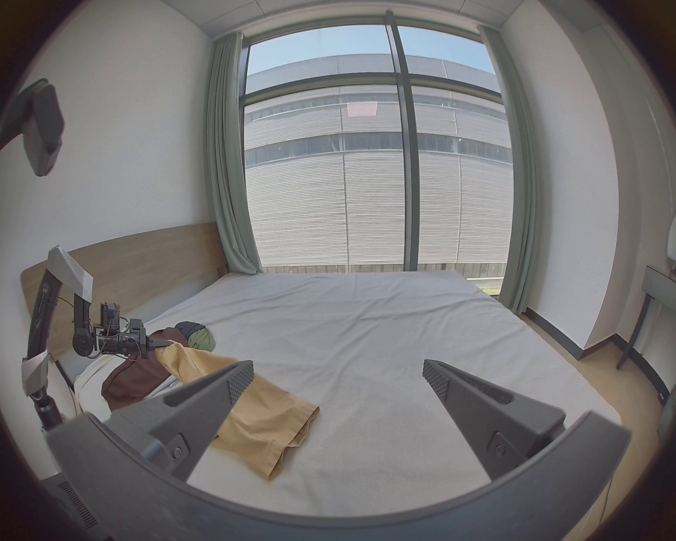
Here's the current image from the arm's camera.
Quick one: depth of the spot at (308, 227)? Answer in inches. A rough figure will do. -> It's 58 inches away.
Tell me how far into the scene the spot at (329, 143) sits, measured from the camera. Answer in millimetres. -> Approximately 1285 millimetres.
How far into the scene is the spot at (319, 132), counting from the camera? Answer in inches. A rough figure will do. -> It's roughly 50 inches from the lens.
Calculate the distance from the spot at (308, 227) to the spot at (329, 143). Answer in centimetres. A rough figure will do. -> I'd say 71 centimetres.
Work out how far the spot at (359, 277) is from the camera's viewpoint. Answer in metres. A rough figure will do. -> It's roughly 1.29 metres from the lens.
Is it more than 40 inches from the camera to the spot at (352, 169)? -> yes
